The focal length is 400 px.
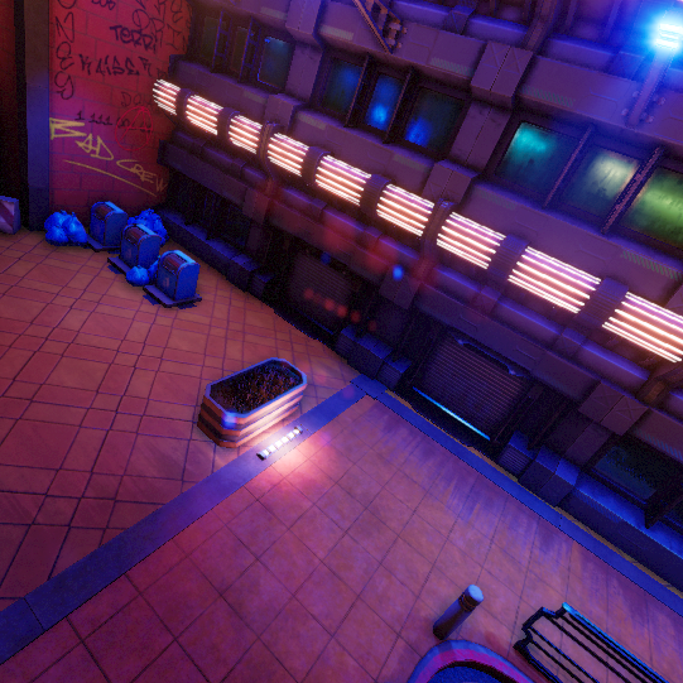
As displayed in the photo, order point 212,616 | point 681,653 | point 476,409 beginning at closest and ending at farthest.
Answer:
point 212,616 < point 681,653 < point 476,409

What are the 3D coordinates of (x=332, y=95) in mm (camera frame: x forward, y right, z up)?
(10390, -246, 6395)

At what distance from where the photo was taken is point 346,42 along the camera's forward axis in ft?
30.0

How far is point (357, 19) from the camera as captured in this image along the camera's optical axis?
8.89 metres

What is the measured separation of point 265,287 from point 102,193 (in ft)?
19.7

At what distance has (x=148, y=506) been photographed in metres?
5.90

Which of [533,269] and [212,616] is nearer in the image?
[212,616]

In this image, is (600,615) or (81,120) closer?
(600,615)

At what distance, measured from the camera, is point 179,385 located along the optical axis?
821 centimetres

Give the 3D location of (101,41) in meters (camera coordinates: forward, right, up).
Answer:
(10.29, -6.34, 7.93)

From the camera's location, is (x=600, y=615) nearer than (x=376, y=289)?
Yes

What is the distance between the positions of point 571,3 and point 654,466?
895cm

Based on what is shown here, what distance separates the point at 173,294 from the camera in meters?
10.5

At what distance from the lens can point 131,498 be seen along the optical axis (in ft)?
19.4

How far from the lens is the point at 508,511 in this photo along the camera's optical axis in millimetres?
8599

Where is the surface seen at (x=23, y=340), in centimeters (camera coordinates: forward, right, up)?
(770, -627, 3)

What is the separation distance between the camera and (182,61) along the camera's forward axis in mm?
11961

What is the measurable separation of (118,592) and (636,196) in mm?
10525

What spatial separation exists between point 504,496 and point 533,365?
2911mm

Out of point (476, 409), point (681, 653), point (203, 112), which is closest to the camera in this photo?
point (681, 653)

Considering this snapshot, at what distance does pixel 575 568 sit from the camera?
7.95 metres

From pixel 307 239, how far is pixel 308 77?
160 inches

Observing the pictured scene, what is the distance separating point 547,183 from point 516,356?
3.64 m
